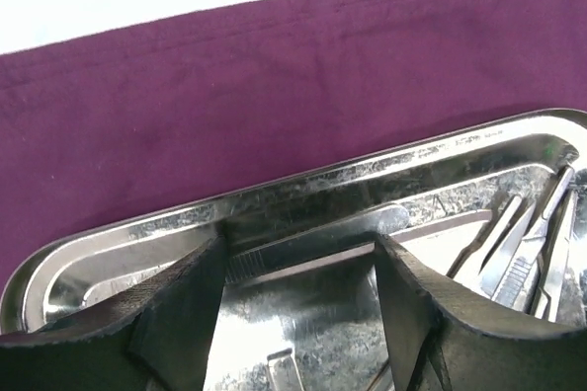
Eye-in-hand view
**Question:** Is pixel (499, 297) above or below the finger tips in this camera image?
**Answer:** below

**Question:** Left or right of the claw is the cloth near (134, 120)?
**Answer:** left

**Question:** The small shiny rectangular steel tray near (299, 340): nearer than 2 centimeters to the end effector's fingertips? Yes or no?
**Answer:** no

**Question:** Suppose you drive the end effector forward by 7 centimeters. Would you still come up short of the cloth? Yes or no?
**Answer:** no

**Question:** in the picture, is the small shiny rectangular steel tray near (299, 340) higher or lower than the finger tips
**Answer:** lower

